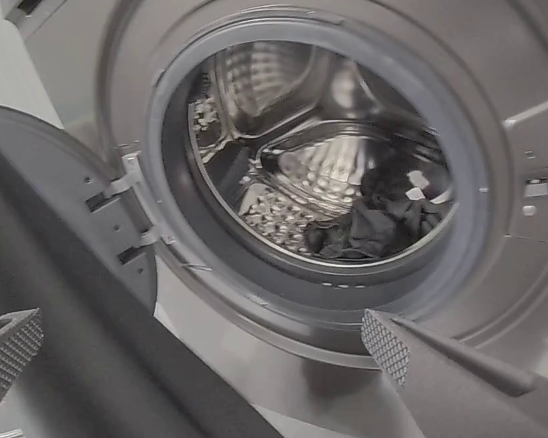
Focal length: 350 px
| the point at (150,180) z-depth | 15 inches |
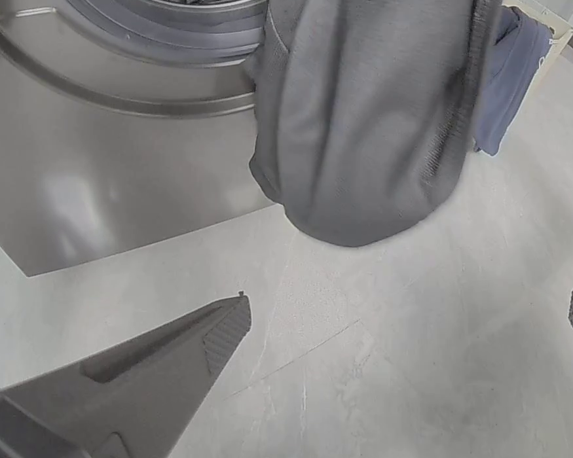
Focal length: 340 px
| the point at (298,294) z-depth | 20 inches |
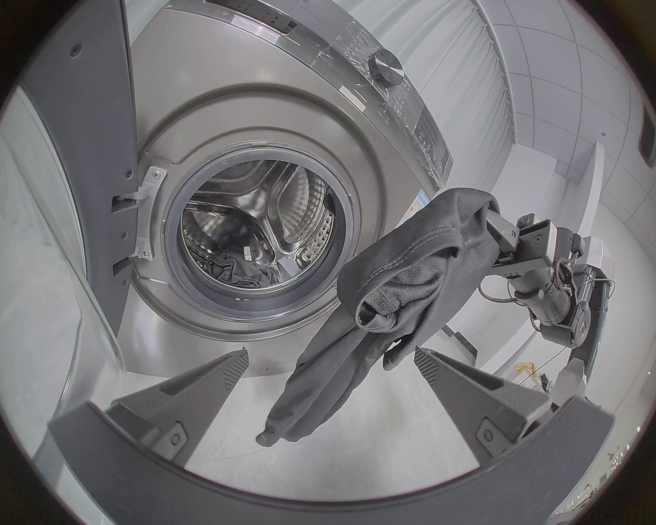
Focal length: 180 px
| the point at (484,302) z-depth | 70 inches |
